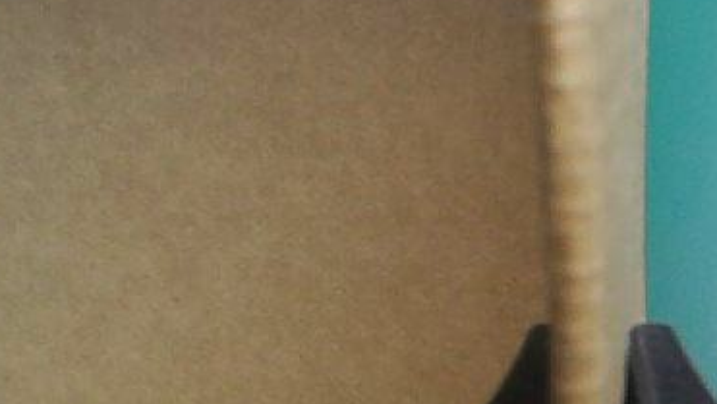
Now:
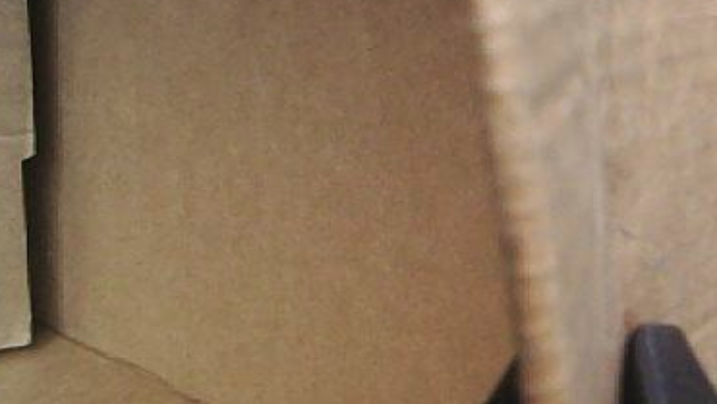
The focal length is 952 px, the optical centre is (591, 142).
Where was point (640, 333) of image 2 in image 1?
on the gripper
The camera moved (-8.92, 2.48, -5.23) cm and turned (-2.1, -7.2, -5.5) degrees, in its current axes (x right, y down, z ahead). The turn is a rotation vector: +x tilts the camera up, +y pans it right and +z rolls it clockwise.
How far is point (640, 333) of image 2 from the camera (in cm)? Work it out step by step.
In image 1: it moves with the camera, so can't triangulate
Estimated depth: about 11.4 cm
